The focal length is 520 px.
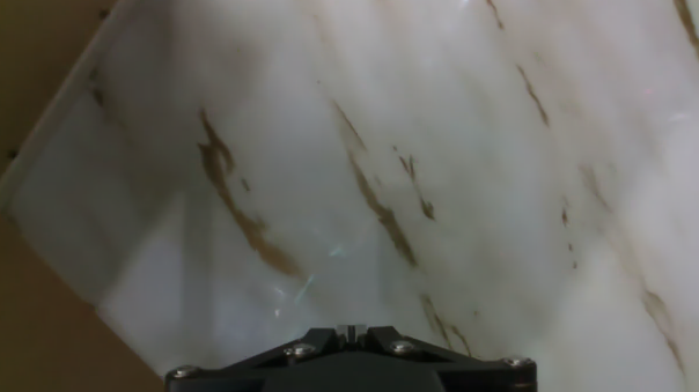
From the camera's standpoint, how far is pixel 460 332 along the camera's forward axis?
297 millimetres

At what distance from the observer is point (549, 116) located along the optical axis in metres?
0.29

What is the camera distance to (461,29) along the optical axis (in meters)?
0.30

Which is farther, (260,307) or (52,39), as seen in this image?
(260,307)

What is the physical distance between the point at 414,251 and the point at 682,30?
19.3 centimetres

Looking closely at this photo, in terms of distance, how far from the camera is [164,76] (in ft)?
1.02

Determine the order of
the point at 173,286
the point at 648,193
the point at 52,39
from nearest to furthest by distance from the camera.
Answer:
1. the point at 52,39
2. the point at 648,193
3. the point at 173,286

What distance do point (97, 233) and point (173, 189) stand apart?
53 mm

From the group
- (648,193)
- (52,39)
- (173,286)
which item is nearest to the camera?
(52,39)

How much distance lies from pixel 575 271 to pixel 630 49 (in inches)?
5.02

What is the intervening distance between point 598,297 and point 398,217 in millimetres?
119

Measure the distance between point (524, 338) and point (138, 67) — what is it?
0.899 feet

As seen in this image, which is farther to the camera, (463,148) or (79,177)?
(79,177)

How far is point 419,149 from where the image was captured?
29.9cm

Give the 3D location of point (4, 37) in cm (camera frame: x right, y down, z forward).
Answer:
(-15.4, -7.1, 23.6)

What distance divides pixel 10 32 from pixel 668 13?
334 millimetres

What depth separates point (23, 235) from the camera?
1.048 ft

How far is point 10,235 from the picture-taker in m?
0.31

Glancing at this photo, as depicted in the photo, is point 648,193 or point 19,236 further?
point 19,236

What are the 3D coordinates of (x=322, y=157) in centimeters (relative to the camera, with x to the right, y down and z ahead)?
(-1.6, -2.2, 30.4)

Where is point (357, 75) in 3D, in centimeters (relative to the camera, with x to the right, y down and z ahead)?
(0.4, -7.0, 30.2)

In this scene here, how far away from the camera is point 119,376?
0.28m

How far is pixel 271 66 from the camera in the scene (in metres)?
0.31
